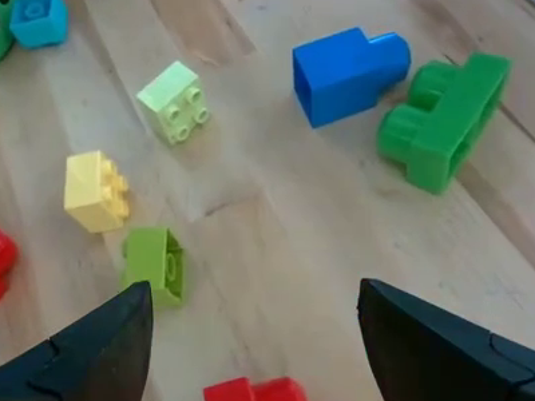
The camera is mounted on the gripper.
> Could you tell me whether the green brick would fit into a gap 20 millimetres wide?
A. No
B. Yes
A. No
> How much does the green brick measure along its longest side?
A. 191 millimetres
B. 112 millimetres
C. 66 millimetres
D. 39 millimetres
C. 66 millimetres
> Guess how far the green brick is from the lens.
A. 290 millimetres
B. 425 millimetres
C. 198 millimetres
C. 198 millimetres
